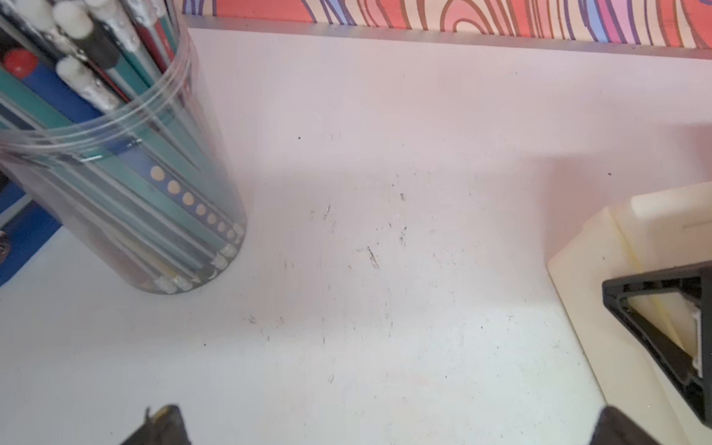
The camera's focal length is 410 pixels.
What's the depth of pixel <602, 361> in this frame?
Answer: 25.0 cm
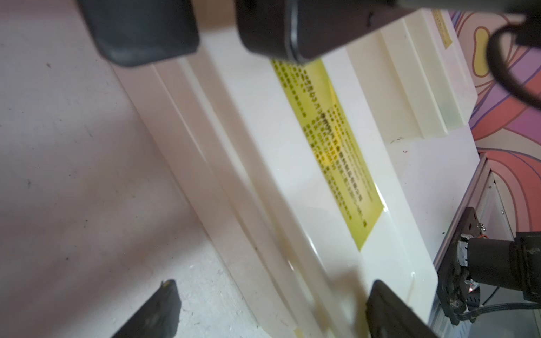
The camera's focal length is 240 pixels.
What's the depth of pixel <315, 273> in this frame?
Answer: 8.6 cm
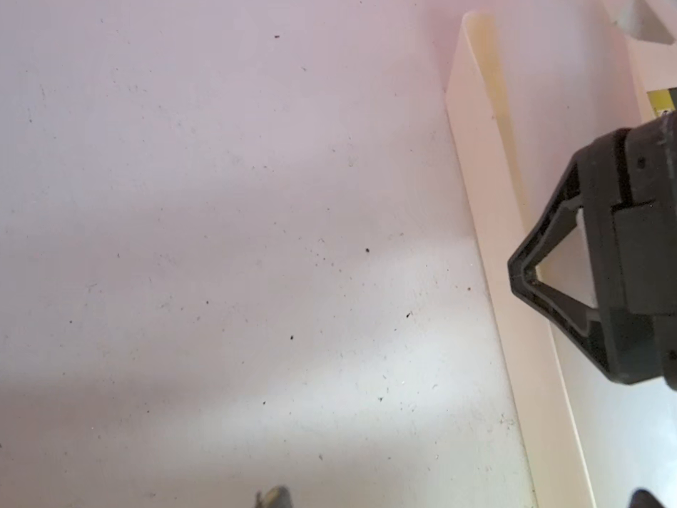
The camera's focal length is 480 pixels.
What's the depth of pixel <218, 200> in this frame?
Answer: 27.0 cm
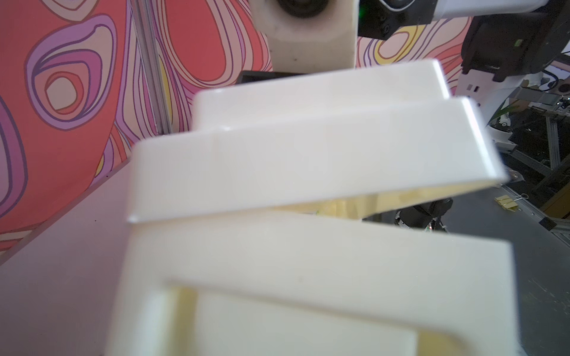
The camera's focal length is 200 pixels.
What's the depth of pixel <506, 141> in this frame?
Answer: 102.6 cm
